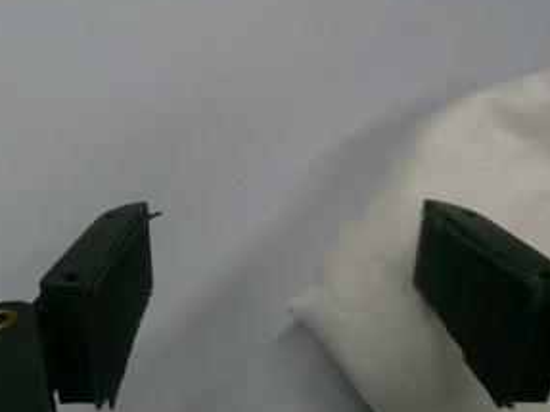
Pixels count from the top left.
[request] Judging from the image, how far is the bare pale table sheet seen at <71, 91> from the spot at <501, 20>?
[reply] 234 mm
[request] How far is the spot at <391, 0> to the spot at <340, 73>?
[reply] 75 mm
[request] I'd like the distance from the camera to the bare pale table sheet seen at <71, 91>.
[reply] 183 mm
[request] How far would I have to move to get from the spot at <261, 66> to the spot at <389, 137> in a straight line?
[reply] 71 mm
